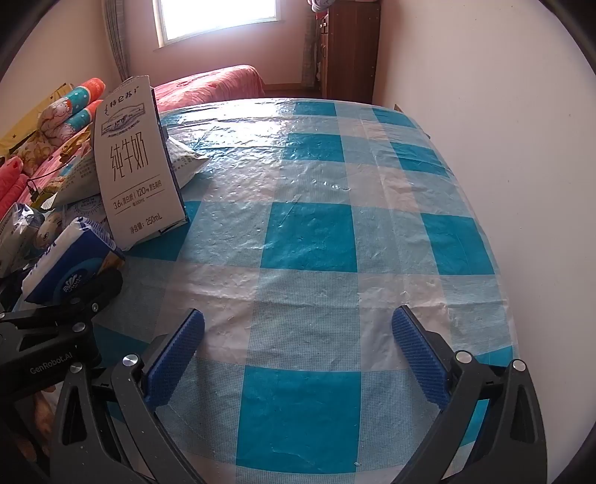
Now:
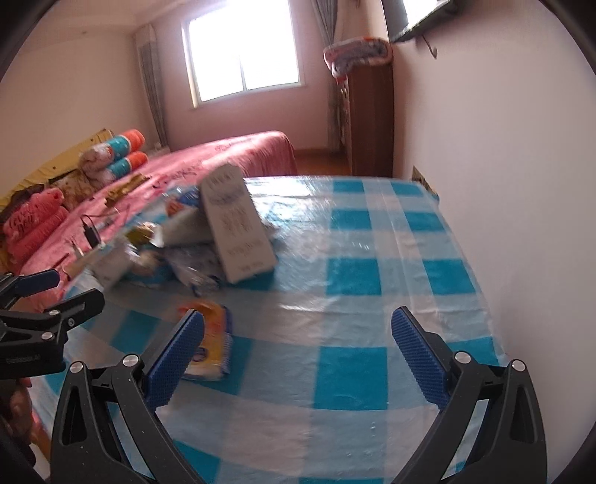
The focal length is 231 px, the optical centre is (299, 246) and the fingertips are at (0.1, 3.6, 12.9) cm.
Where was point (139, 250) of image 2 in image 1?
[46, 215]
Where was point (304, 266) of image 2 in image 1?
[233, 216]
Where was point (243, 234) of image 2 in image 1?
[136, 173]
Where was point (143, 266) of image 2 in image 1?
[41, 235]
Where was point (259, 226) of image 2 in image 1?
[161, 159]
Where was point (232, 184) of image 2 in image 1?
[133, 102]
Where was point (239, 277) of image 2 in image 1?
[131, 240]
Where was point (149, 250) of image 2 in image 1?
[54, 212]
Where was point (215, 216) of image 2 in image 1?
[102, 151]
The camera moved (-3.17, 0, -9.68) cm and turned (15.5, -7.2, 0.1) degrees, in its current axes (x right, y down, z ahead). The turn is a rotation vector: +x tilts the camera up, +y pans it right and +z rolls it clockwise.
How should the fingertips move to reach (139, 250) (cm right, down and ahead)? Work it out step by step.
In image 1: (46, 215)
Lens distortion: too large to triangulate
Estimated depth ≈ 26.8 cm
Right of the camera ≈ -22.7 cm
Down from the camera ≈ 0.6 cm
Offset = (right, down, depth) − fingertips = (-22.7, 0.6, 26.8) − (0.1, 3.6, 12.9) = (-22.8, -3.0, 13.9) cm
If I closed now, would that point be between the fingertips? no
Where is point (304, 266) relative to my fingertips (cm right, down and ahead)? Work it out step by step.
In image 1: (233, 216)
Lens distortion: small
Corrected for the turn = (233, 216) rotated by (-15.5, 7.2, -0.1) degrees = (264, 279)
Disparity in x = 264 − 304 = -40 px
Pixels from centre = 264 − 299 = -35 px
Depth = (focal length × move right − pixels from centre × move ahead) / disparity = (231 × (-3.17) − (-35) × (-9.68)) / (-40) = (-732.27 − 338.8) / (-40) = -1071.07 / (-40) = 26.8 cm
Right of the camera = (x − centre x) × depth / focal length = (304 − 299) × 26.8 / 231 = 0.6 cm
Down from the camera = (y − centre y) × depth / focal length = (266 − 246) × 26.8 / 231 = 2.3 cm
Offset = (right, down, depth) − fingertips = (0.6, 2.3, 26.8) − (0.1, 3.6, 12.9) = (0.5, -1.3, 13.9) cm
If I closed now, would that point be between the fingertips? no
